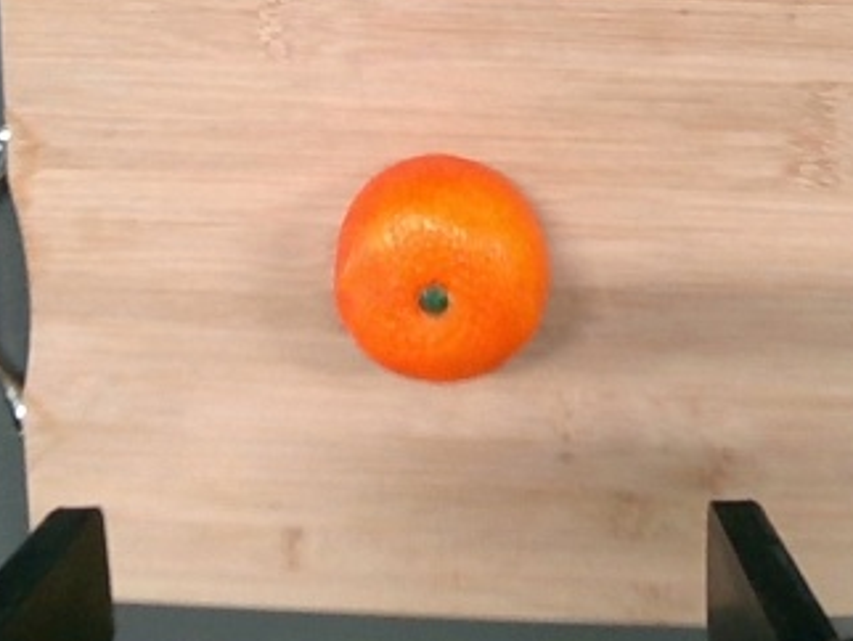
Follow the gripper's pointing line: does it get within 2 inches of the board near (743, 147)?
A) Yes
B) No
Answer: B)
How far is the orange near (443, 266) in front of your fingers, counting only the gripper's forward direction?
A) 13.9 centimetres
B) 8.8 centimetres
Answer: A)
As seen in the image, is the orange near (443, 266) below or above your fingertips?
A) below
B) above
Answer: B)
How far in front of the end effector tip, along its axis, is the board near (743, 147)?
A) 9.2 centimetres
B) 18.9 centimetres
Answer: B)
